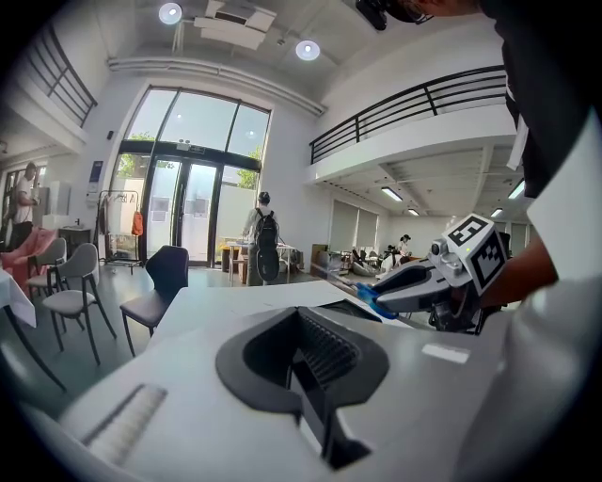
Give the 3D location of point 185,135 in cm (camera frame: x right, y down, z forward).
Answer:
(-259.8, -240.8, 236.5)

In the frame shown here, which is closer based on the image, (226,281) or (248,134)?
(226,281)

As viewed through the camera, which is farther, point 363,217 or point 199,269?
point 363,217

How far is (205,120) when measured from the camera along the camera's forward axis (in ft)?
8.343

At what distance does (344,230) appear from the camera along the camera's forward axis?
5.050 meters

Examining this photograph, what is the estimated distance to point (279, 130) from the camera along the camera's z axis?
3374 mm

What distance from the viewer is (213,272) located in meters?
2.806

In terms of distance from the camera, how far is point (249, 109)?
10.074ft

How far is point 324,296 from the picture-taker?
0.630m

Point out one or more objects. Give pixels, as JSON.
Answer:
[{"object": "dark ribbed hollow", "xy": [303, 350]}]

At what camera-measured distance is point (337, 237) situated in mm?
4854

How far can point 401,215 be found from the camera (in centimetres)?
512.7

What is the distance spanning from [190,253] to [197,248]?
202mm

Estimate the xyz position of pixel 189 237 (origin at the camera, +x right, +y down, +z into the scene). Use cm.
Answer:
(-241.9, -0.5, 275.9)

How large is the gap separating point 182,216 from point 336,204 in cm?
446.0

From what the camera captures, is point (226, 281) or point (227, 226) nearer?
point (226, 281)

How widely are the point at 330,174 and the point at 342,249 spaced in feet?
9.510

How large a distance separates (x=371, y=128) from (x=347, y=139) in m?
0.637
